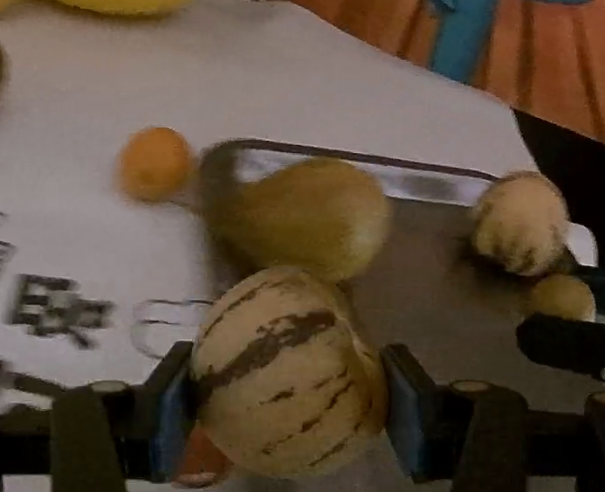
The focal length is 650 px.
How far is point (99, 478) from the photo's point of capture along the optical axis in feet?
0.251

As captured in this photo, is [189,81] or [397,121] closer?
[189,81]

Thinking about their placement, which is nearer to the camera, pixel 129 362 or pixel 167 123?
pixel 129 362

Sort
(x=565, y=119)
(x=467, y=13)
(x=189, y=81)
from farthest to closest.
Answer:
1. (x=565, y=119)
2. (x=467, y=13)
3. (x=189, y=81)

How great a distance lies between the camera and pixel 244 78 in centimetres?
43.8

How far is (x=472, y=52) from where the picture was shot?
836 mm

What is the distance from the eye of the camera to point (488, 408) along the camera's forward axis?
0.319ft

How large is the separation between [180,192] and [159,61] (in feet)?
0.492

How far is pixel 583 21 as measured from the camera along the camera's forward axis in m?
0.797

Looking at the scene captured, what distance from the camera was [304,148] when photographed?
1.170 ft

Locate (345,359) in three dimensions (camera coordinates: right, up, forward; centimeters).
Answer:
(0.9, -2.3, 13.0)

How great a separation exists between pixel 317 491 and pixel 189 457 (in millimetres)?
44

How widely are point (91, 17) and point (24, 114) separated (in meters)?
0.155

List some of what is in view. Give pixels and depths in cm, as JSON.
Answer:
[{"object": "small orange", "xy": [156, 162], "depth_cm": 28.6}, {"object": "metal tray", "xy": [422, 295], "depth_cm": 30.9}, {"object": "small tan fruit", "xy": [562, 295], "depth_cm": 22.2}]

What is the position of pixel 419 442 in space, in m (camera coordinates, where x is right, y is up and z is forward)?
(0.021, -0.035, 0.110)

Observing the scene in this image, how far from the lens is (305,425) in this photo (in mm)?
125

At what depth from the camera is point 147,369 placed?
22.5cm

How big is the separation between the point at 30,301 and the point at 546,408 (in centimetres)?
22.2
